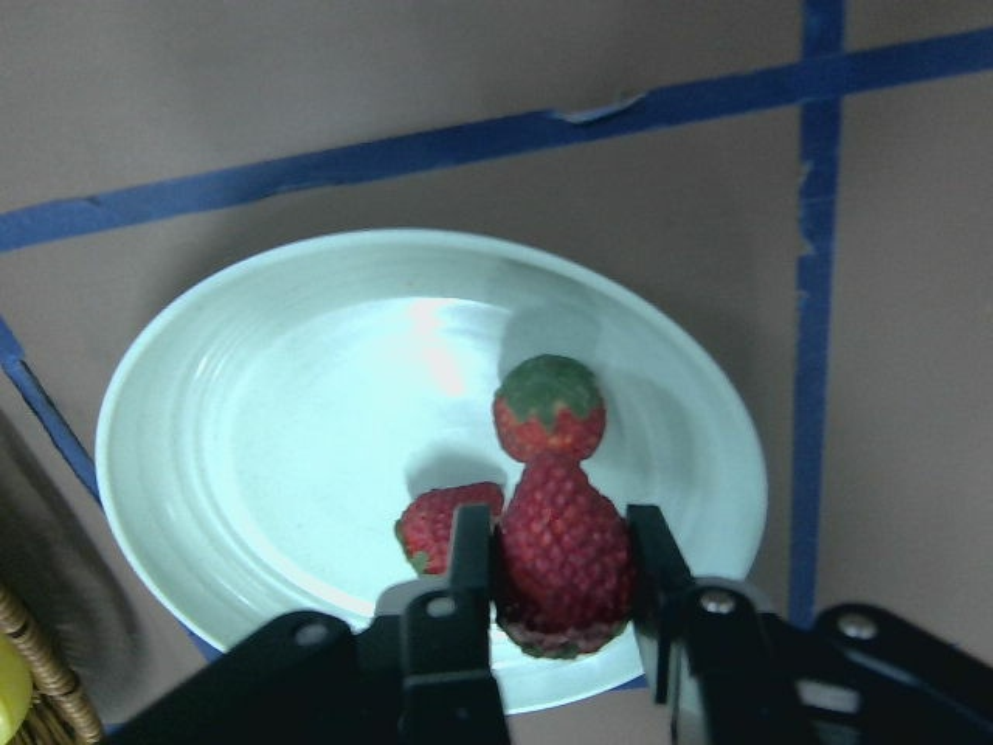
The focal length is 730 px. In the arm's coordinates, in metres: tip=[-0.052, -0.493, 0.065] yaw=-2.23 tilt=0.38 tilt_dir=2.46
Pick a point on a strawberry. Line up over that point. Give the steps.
Strawberry: at (546, 402)
Spot straight below the gripper: (561, 545)
Gap right in the image: about -0.002 m
Gap up in the image: about 0.010 m
Image right, in the arm's axes = (cos(yaw), sin(yaw)) = (cos(-2.23), sin(-2.23)) = (-0.612, -0.790)
Image up, in the arm's axes = (-sin(yaw), cos(yaw)) = (0.790, -0.612)
Move = gap right * image right + gap up * image up = -0.002 * (-0.612, -0.790) + 0.010 * (0.790, -0.612) = (0.009, -0.005) m
New position = tip + move = (-0.052, -0.493) + (0.009, -0.005) = (-0.043, -0.498) m
Distance to move = sqrt(0.009^2 + (-0.005)^2) = 0.010 m
Already lined up (within 0.02 m)? 0.010 < 0.02, so yes
